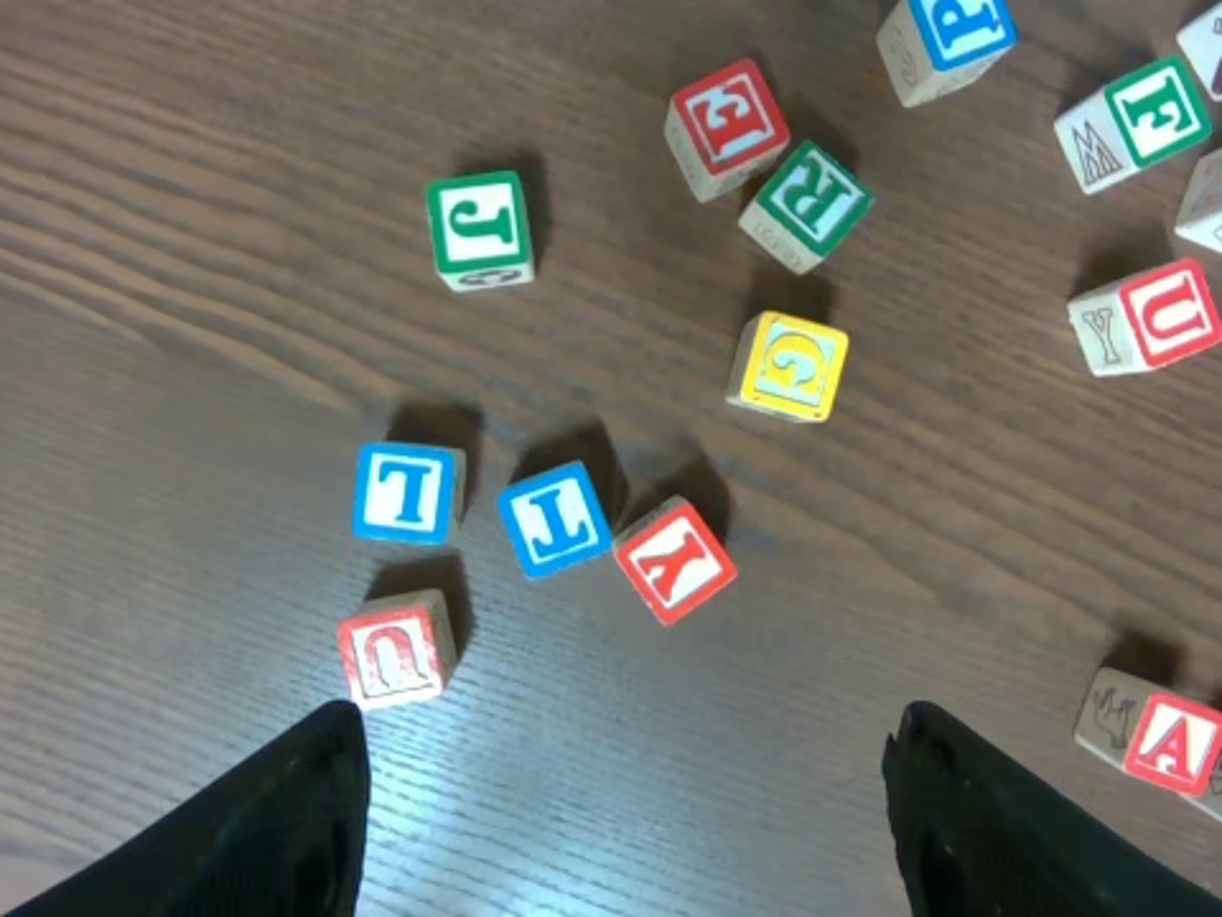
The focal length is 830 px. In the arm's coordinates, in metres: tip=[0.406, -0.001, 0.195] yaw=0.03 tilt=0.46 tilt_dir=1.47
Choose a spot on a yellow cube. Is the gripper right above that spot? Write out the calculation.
Yellow cube: at (795, 352)
Where the gripper would land: (583, 561)
Gap right in the image ≈ 0.067 m
Gap up in the image ≈ 0.068 m
Image right, in the arm's axes = (cos(yaw), sin(yaw)) = (cos(0.03), sin(0.03)) = (1.000, 0.030)
Image up, in the arm's axes = (-sin(yaw), cos(yaw)) = (-0.030, 1.000)
Move = gap right × image right + gap up × image up = 0.067 × (1.000, 0.030) + 0.068 × (-0.030, 1.000) = (0.065, 0.070) m
Target = tip + move = (0.406, -0.001) + (0.065, 0.070) = (0.471, 0.069) m
Distance to move = √(0.065² + 0.070²) = 0.096 m
Lined up (within 0.02 m)? 0.096 ≥ 0.02, so no
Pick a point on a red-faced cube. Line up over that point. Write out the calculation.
Red-faced cube: at (675, 561)
Where the gripper would land: (583, 561)
Gap right in the image ≈ 0.029 m
Gap up in the image ≈ 0.000 m
Image right, in the arm's axes = (cos(yaw), sin(yaw)) = (cos(0.03), sin(0.03)) = (1.000, 0.030)
Image up, in the arm's axes = (-sin(yaw), cos(yaw)) = (-0.030, 1.000)
Move = gap right × image right + gap up × image up = 0.029 × (1.000, 0.030) + 0.000 × (-0.030, 1.000) = (0.029, 0.001) m
Target = tip + move = (0.406, -0.001) + (0.029, 0.001) = (0.435, 0.000) m
Distance to move = √(0.029² + 0.001²) = 0.029 m
Lined up before moving (within 0.02 m)? 0.029 ≥ 0.02, so no
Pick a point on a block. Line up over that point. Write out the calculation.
Block: at (726, 131)
Where the gripper would land: (583, 561)
Gap right in the image ≈ 0.044 m
Gap up in the image ≈ 0.139 m
Image right, in the arm's axes = (cos(yaw), sin(yaw)) = (cos(0.03), sin(0.03)) = (1.000, 0.030)
Image up, in the arm's axes = (-sin(yaw), cos(yaw)) = (-0.030, 1.000)
Move = gap right × image right + gap up × image up = 0.044 × (1.000, 0.030) + 0.139 × (-0.030, 1.000) = (0.040, 0.140) m
Target = tip + move = (0.406, -0.001) + (0.040, 0.140) = (0.446, 0.139) m
Distance to move = √(0.040² + 0.140²) = 0.146 m
Lined up before moving (within 0.02 m)? 0.146 ≥ 0.02, so no
